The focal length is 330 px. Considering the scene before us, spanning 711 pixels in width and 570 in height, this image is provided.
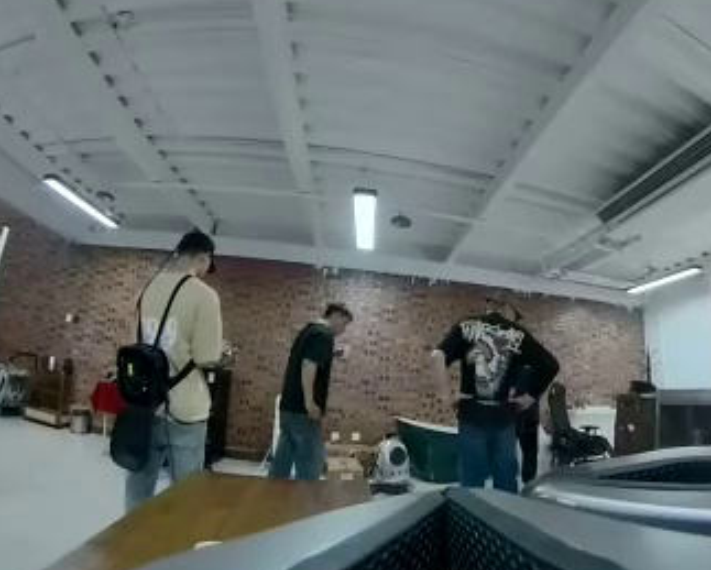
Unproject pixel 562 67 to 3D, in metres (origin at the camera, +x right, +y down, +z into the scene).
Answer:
(1.014, -1.213, 1.388)

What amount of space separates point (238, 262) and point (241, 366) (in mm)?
1208

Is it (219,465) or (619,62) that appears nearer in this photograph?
(619,62)

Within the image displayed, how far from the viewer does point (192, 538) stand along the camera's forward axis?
0.551 meters

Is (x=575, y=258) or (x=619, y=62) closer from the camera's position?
(x=619, y=62)

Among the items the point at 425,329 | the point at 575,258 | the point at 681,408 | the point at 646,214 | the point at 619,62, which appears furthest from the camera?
the point at 425,329

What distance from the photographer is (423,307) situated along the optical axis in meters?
3.732

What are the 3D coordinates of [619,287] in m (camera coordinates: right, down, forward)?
(3.430, -0.042, 3.468)

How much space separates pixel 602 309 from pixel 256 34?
4616 millimetres

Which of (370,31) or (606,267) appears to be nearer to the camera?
(370,31)

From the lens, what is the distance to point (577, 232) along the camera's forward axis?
2.851 m

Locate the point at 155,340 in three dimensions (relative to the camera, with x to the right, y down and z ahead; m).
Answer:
(-0.845, 0.210, 1.355)

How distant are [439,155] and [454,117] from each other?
15.28 inches

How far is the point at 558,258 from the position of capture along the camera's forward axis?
126.01 inches

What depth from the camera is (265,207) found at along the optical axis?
134.67 inches

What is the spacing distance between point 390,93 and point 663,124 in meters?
1.737

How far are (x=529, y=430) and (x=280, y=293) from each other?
301.5 cm

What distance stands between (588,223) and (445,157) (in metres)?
1.636

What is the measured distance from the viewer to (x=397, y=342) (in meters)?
3.635

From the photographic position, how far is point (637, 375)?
3287 mm

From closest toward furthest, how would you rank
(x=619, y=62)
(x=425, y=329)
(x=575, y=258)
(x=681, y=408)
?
(x=681, y=408), (x=619, y=62), (x=575, y=258), (x=425, y=329)

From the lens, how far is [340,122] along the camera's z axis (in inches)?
85.98

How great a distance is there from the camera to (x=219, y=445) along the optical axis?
3.319 metres
